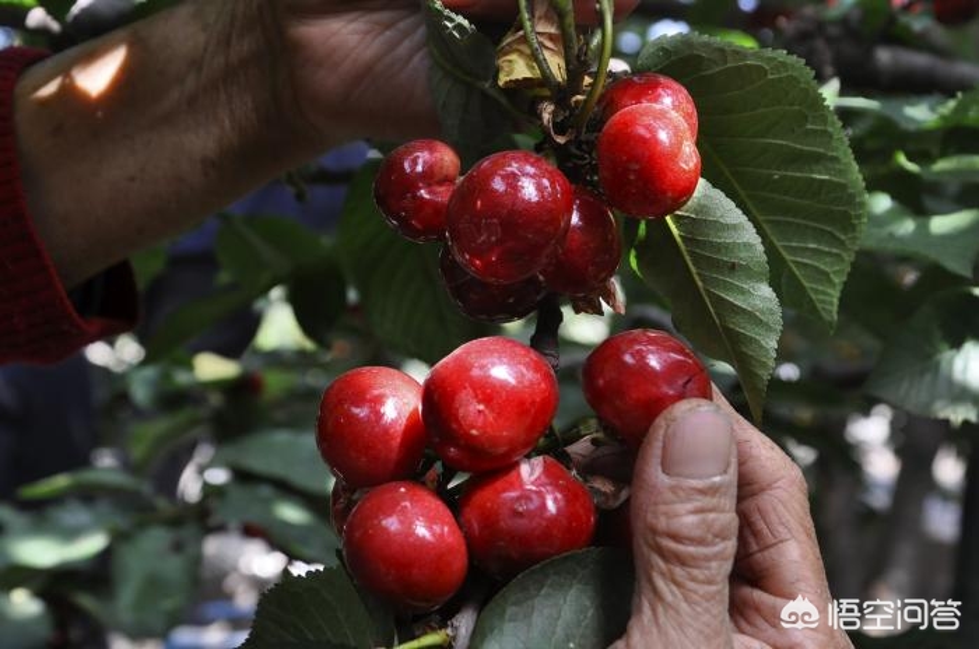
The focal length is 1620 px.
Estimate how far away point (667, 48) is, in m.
0.33
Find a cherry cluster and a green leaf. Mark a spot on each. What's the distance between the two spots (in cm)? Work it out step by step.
Cherry cluster: pixel (479, 459), depth ≈ 29.2 cm
Green leaf: pixel (775, 160), depth ≈ 33.6 cm
Gap across the image ≈ 8.5 cm
Depth gap = 33.6 − 29.2 = 4.4 cm
Straight-line distance = √(gap across the image² + depth gap²) = √(8.5² + 4.4²) = 9.6 cm
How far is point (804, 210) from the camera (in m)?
0.34
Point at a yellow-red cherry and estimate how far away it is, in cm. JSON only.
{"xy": [488, 403], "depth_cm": 28.7}
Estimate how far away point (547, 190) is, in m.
0.30
